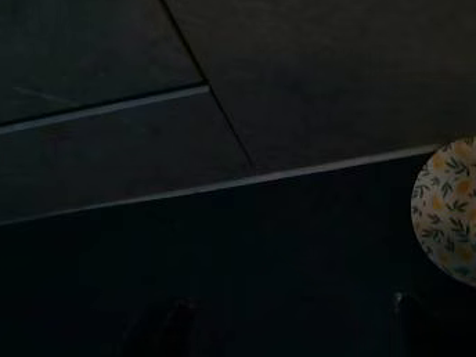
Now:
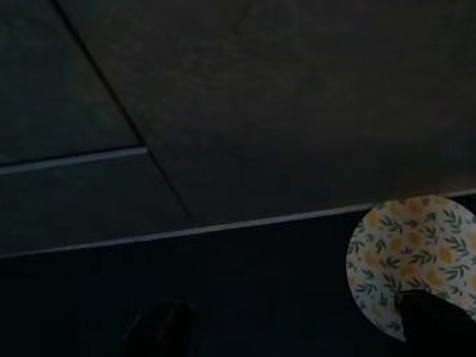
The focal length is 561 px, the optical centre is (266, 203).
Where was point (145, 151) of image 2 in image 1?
[208, 90]
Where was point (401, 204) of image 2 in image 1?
[468, 144]
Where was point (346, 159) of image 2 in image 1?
[414, 93]
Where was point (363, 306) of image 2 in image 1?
[429, 251]
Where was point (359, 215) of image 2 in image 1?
[423, 158]
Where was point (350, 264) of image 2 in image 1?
[415, 209]
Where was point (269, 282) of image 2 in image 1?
[331, 230]
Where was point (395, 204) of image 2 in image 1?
[461, 145]
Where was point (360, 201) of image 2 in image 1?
[425, 142]
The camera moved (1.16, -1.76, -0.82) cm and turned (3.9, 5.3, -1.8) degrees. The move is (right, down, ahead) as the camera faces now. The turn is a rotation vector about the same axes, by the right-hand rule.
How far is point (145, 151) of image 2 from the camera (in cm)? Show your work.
Match in image 1: (208, 90)
Lens distortion: small
Corrected for the turn = (208, 90) rotated by (-3.9, -5.3, 1.8) degrees = (159, 125)
Parallax in y = 125 − 151 = -26 px
Pixels from centre = 125 − 203 = -78 px
Depth = (focal length × move down − pixels from centre × move ahead) ÷ parallax = (561 × (-1.76) − (-78) × (-0.82)) ÷ (-26) = (-987.36 − 63.96) ÷ (-26) = -1051.32 ÷ (-26) = 40.4 cm
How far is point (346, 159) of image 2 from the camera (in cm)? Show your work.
Match in image 1: (414, 93)
Lens distortion: small
Corrected for the turn = (414, 93) rotated by (-3.9, -5.3, 1.8) degrees = (361, 138)
Parallax in y = 138 − 159 = -21 px
Pixels from centre = 138 − 203 = -65 px
Depth = (focal length × move down − pixels from centre × move ahead) ÷ parallax = (561 × (-1.76) − (-65) × (-0.82)) ÷ (-21) = (-987.36 − 53.3) ÷ (-21) = -1040.66 ÷ (-21) = 49.6 cm
